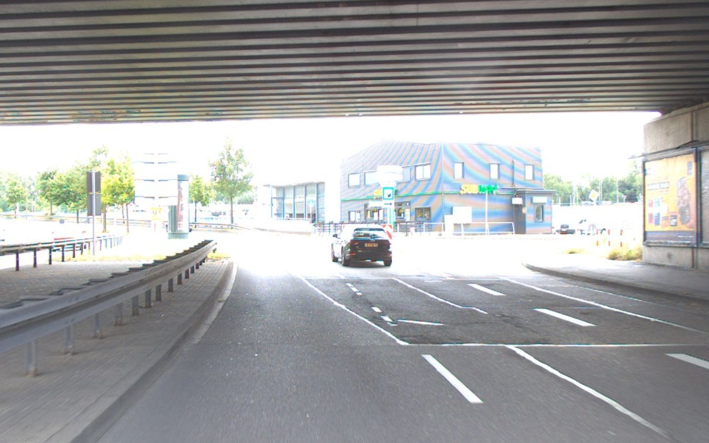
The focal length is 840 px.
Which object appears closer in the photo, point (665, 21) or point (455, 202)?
point (665, 21)

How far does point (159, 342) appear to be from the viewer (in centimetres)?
1024

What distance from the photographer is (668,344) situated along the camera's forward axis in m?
11.6

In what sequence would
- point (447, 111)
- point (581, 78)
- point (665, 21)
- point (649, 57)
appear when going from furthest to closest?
point (447, 111) → point (581, 78) → point (649, 57) → point (665, 21)

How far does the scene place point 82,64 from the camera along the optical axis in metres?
19.7

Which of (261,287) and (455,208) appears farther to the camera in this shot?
(455,208)

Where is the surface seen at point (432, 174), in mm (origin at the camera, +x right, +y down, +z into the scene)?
(6417, -3674, 70298)

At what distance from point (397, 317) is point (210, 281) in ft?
24.1

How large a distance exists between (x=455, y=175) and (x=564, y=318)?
197ft

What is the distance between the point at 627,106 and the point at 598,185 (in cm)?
1301

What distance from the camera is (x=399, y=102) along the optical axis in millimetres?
26531

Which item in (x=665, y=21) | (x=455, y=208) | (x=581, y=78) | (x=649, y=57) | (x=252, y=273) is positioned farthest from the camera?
(x=455, y=208)

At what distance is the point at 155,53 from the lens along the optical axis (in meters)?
18.5

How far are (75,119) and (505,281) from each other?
15.9 meters

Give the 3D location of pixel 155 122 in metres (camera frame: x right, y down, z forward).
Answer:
(-7.23, -3.41, 30.31)

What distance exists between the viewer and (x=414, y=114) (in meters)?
29.5

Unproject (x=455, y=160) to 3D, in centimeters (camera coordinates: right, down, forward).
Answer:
(831, -475, 6985)

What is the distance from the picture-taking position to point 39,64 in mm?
19726

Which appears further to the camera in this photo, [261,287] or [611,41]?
[261,287]

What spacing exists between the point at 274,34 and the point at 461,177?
176 feet

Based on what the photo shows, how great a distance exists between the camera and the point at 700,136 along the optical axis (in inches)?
1002

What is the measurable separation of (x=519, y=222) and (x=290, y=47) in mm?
56328

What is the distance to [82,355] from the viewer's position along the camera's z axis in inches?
358
